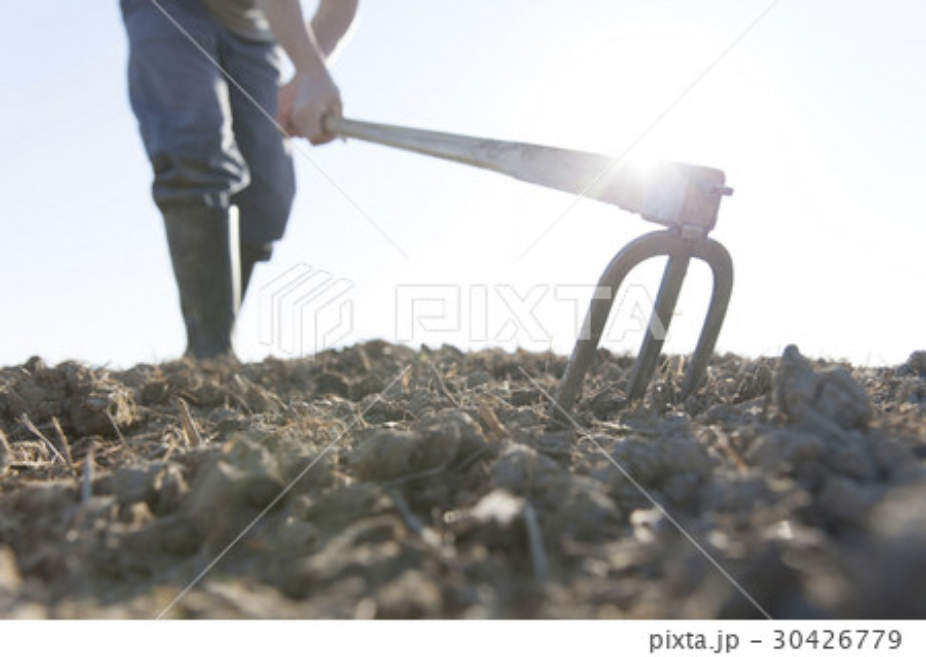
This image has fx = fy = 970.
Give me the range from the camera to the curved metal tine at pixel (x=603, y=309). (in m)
1.27 m.
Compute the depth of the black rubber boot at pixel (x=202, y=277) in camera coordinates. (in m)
1.88 m.
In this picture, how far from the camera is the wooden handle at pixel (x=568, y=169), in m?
1.37 m.
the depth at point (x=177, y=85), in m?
1.77 m.
